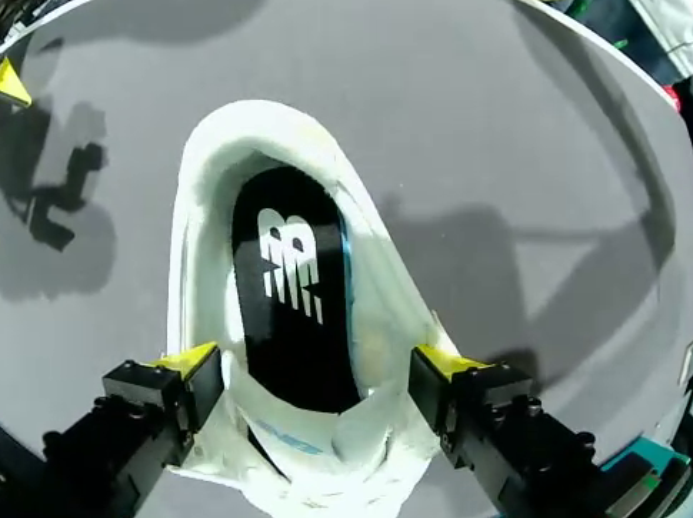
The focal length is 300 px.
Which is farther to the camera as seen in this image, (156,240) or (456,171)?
(456,171)

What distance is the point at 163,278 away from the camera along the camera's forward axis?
0.606 ft

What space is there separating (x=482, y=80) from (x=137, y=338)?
353mm

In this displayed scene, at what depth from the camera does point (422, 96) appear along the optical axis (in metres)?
0.207

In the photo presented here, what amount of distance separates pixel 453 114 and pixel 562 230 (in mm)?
139

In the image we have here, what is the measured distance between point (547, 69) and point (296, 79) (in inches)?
10.65

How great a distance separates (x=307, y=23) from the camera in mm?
199

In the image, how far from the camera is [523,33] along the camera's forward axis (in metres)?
0.225

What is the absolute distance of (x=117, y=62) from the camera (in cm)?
17.9

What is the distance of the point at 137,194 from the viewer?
0.600 ft

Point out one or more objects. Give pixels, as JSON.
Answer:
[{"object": "shoe", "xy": [355, 257]}, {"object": "black insole", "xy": [290, 284]}]

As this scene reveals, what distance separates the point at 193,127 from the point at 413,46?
19.4 cm

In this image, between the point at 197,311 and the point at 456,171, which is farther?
the point at 456,171

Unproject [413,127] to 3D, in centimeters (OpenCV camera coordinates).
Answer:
(5.1, -9.6, 20.5)

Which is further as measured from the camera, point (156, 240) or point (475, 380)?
point (156, 240)

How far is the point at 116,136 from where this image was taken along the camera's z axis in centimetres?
18.0

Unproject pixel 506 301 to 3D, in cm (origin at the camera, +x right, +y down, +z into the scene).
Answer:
(12.4, 3.5, 21.0)

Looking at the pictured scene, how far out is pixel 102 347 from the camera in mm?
177
